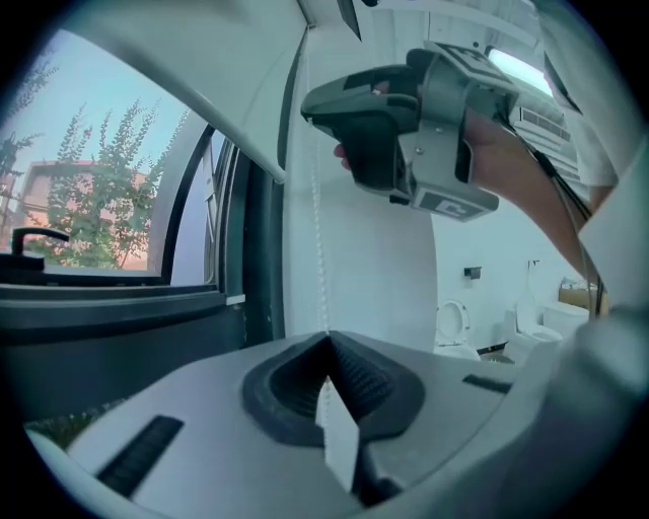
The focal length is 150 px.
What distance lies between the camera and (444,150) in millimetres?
74

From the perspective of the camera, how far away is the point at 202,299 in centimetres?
14.1

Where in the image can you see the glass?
(102, 194)

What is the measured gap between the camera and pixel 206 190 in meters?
0.230

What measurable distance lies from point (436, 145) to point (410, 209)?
123 mm

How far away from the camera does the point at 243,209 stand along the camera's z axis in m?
0.208

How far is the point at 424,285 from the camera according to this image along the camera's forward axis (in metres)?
0.182

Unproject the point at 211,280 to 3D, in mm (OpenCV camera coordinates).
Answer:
(-155, 30, 181)

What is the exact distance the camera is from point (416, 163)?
0.083m

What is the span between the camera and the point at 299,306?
0.763 ft

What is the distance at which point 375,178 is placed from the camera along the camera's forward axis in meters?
0.134

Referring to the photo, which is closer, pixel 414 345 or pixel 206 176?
pixel 414 345

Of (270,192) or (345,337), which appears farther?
(270,192)

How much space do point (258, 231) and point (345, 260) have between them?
0.452 feet

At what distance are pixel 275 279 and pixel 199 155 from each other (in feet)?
1.124

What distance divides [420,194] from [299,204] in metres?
0.190

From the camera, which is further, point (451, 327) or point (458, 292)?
point (458, 292)

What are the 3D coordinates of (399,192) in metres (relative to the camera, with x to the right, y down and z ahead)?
(0.071, -0.064, 0.130)
